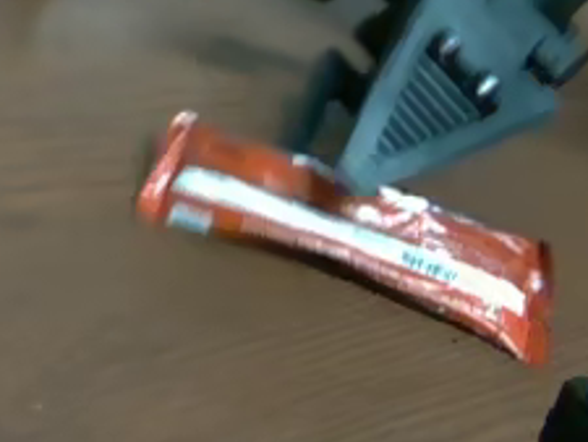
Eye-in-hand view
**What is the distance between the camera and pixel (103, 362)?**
304 millimeters

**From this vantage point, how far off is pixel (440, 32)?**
328 millimeters

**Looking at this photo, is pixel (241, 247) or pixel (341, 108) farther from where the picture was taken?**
Pixel (341, 108)

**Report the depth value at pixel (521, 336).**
366 millimeters

